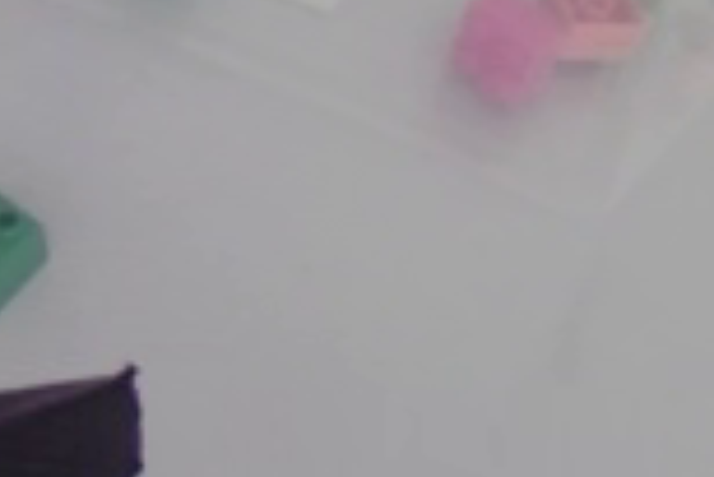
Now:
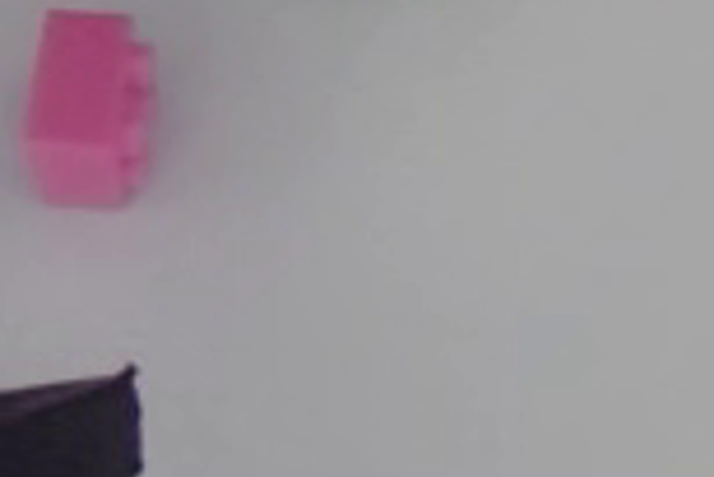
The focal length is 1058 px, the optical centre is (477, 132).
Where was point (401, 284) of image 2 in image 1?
out of view
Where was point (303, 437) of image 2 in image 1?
out of view
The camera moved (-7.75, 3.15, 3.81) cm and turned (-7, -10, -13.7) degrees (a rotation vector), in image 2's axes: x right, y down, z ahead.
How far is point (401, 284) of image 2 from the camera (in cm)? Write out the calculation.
Match in image 1: out of view, so can't triangulate
Depth ≈ 23.1 cm
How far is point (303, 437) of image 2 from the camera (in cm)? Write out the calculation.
Match in image 1: out of view, so can't triangulate
Depth ≈ 21.1 cm
